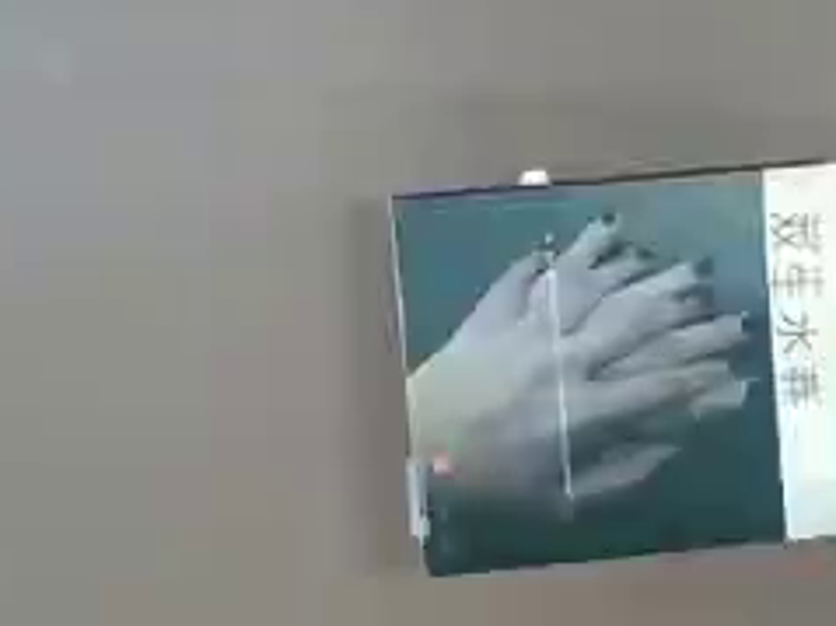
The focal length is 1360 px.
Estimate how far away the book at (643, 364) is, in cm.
58.9
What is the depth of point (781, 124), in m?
0.60
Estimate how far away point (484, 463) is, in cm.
58.3
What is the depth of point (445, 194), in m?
0.57
